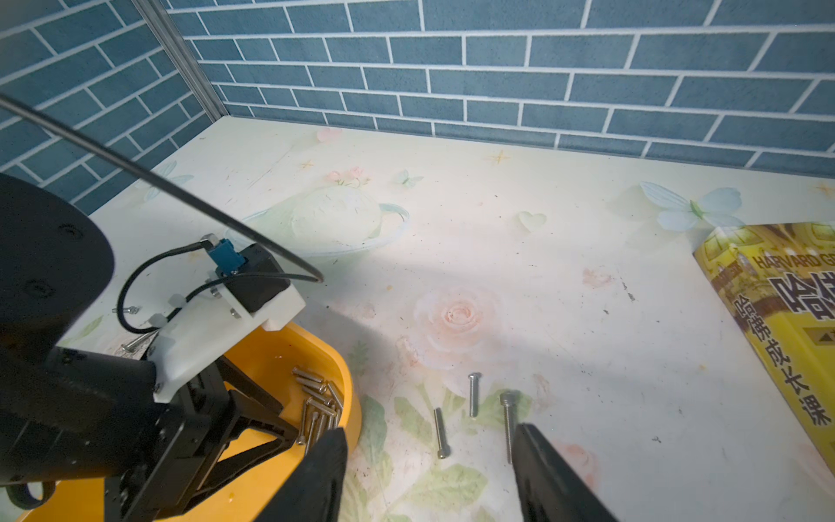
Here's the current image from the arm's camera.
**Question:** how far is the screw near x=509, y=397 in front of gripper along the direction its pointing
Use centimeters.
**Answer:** 12.2 cm

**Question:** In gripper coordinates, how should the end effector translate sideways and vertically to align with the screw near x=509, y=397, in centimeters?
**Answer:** 7.5 cm to the right, 11.9 cm down

